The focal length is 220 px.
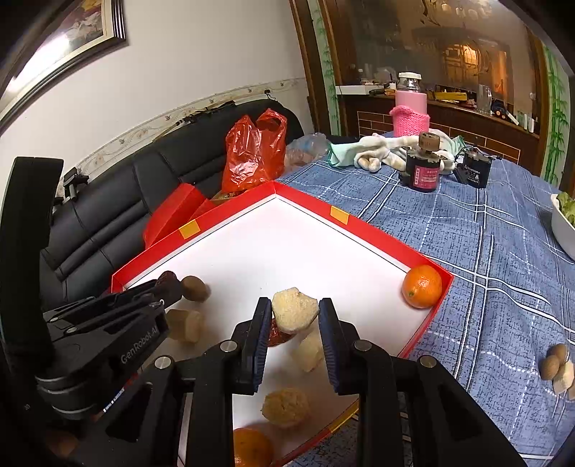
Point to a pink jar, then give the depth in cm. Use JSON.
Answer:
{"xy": [409, 107], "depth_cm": 31.8}

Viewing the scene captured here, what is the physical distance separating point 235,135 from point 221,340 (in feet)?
2.734

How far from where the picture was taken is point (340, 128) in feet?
4.783

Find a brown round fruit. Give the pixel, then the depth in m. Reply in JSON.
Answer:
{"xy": [195, 288], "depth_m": 0.185}

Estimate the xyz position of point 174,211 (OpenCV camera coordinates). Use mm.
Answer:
(-408, -120, 676)

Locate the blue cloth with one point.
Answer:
(503, 252)

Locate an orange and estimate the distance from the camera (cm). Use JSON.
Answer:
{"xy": [421, 286], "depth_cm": 14.4}

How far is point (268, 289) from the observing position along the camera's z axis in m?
0.197

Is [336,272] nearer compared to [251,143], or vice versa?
[336,272]

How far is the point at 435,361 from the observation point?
0.199 feet

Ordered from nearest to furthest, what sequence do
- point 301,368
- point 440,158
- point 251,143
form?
point 301,368
point 440,158
point 251,143

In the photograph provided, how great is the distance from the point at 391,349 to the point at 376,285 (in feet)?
0.199

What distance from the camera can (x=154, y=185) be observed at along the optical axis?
0.843 meters

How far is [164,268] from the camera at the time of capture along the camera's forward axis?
24.1 centimetres

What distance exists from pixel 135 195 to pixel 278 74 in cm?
130.2

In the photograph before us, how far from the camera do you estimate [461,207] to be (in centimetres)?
24.3

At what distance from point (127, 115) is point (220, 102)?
59.1 centimetres

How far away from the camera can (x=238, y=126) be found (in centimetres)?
78.7

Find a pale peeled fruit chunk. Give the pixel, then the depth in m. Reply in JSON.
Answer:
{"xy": [295, 309], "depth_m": 0.114}

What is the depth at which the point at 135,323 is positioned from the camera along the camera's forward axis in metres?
0.077

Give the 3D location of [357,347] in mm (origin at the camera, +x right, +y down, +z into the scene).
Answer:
(24, 38, 74)

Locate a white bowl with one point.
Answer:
(564, 225)

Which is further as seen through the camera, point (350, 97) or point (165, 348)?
point (350, 97)
